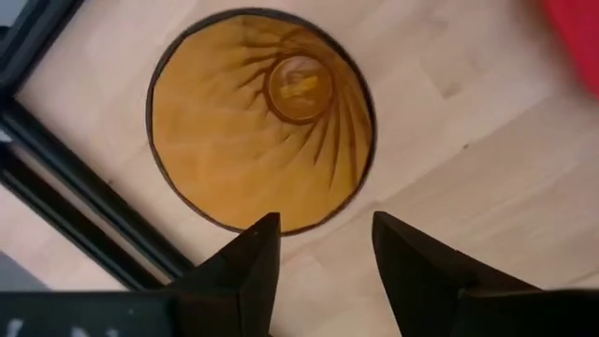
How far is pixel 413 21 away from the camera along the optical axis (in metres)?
0.212

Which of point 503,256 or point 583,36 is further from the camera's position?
point 503,256

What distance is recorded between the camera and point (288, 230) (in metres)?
0.278

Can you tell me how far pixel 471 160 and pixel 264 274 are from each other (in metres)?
0.222

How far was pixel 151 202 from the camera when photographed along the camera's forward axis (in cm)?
27.1

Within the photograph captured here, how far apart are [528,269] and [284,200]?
8.95 inches

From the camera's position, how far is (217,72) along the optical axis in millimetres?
230

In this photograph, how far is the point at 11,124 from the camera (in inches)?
9.82

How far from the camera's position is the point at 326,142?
24.8 cm

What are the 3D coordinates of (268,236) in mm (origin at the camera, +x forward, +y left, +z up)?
(84, 9, -18)

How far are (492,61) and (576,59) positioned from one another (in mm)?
53

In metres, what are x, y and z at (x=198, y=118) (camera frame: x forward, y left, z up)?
(0.246, 0.084, 0.043)

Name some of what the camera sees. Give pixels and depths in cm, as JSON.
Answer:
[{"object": "cup", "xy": [262, 122], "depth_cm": 24.4}]

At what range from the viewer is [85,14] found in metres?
0.216

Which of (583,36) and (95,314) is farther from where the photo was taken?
(583,36)

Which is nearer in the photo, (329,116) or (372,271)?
(329,116)

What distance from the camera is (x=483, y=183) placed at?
0.245 metres

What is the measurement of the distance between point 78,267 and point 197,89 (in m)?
0.233
